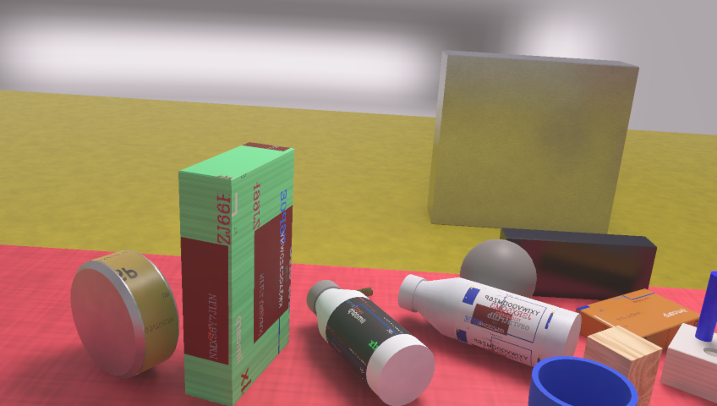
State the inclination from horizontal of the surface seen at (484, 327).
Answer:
roughly 81°
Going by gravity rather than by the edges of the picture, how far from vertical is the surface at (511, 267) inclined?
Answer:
roughly 39°
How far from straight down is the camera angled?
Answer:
roughly 72°
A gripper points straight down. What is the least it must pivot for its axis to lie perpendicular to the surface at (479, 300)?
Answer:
roughly 35°
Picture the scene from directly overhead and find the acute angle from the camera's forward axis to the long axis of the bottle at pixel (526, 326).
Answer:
roughly 58°
